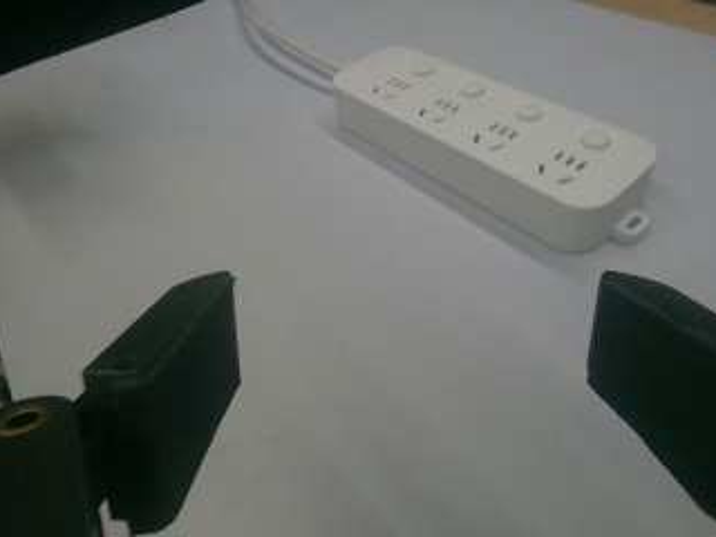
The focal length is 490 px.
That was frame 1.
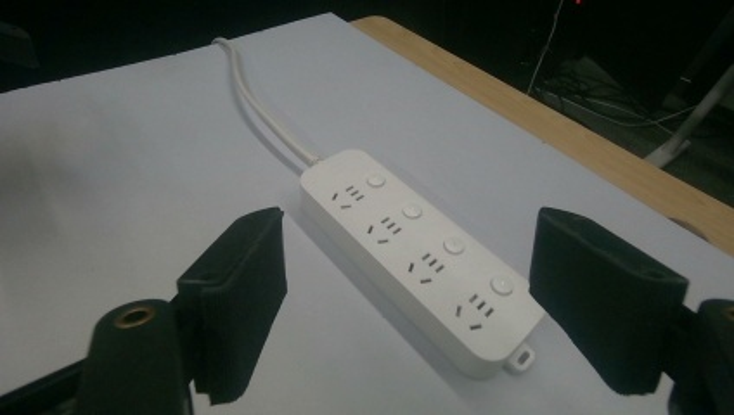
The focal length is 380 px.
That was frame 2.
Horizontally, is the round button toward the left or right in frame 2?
Right.
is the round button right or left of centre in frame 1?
Right.
